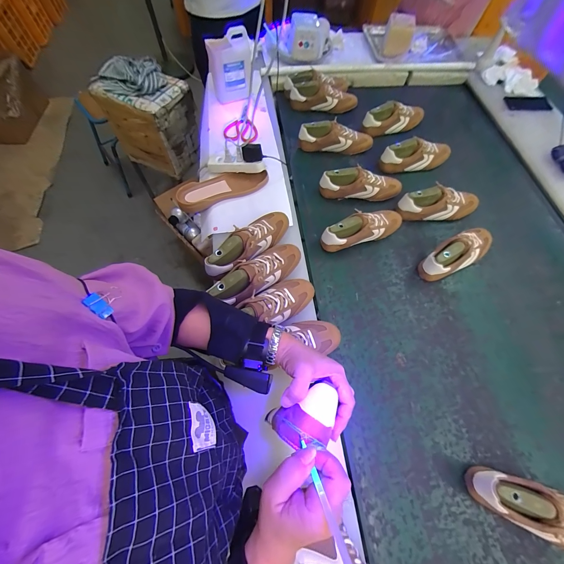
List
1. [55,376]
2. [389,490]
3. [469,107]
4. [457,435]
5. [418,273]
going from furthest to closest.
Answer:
[469,107] → [418,273] → [457,435] → [389,490] → [55,376]

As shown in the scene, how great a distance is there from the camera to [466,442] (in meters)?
0.582

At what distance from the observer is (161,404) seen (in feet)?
0.760

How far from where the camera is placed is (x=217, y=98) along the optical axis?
0.964 metres

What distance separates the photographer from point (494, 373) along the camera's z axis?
0.642 metres

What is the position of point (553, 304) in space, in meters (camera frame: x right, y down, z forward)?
(0.753, 0.062, 0.726)

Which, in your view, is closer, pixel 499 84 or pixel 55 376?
pixel 55 376

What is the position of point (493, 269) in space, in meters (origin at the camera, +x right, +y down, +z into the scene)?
(0.610, -0.036, 0.754)

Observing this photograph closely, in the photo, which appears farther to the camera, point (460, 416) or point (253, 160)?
point (253, 160)

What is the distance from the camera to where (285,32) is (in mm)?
1051

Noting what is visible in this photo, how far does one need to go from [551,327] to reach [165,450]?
3.096 ft

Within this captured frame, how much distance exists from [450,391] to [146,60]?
1719 millimetres

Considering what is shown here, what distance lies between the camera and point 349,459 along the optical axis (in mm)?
551

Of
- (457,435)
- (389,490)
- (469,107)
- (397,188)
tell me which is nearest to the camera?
(389,490)

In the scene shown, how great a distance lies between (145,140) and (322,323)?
130.0cm

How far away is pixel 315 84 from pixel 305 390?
43.13 inches

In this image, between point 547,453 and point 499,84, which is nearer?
point 547,453

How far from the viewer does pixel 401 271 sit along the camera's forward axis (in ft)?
2.448

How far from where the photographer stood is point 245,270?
581 millimetres

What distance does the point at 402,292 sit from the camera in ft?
2.351

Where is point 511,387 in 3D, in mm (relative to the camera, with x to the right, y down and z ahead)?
(551, 253, 628)

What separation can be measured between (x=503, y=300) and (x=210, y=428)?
822mm

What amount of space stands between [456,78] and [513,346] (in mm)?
1131
